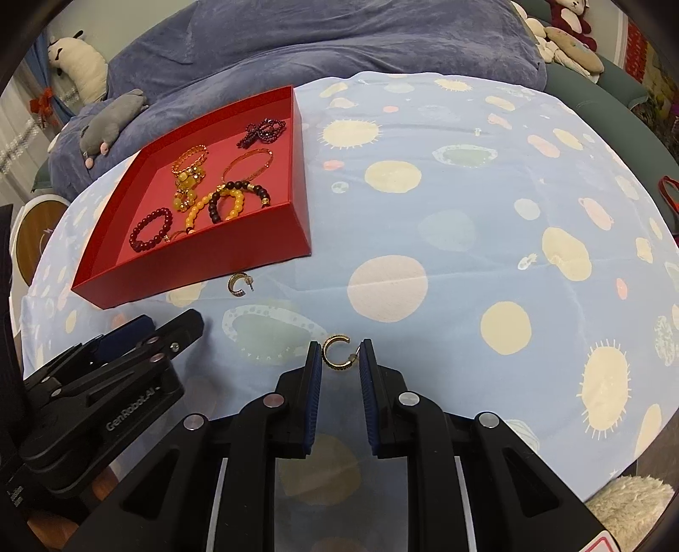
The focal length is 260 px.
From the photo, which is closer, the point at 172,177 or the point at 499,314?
the point at 499,314

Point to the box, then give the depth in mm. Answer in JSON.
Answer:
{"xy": [212, 263], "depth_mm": 167}

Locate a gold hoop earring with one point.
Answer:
(335,352)

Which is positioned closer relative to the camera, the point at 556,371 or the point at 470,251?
the point at 556,371

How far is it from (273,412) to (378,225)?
0.479ft

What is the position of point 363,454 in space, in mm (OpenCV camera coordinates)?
(12, 89, 117)

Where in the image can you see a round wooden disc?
(38,229)

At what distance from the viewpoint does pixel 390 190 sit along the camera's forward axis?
0.198 metres

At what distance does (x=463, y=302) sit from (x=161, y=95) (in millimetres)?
1604

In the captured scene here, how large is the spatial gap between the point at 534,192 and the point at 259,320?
252mm

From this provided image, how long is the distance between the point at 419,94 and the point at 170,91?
1358 millimetres

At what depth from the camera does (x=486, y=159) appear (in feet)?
0.675

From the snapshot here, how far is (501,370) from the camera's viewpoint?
0.124 metres

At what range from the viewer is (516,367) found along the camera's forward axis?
12.3 centimetres

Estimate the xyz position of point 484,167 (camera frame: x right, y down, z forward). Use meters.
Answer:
(0.133, -0.110, 0.200)

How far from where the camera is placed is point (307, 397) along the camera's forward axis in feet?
0.268

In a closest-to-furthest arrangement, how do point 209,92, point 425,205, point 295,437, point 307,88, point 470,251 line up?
point 295,437 → point 470,251 → point 425,205 → point 307,88 → point 209,92

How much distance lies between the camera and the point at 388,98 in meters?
0.288

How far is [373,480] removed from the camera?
0.358 ft

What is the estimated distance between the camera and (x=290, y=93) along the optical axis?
0.855 ft
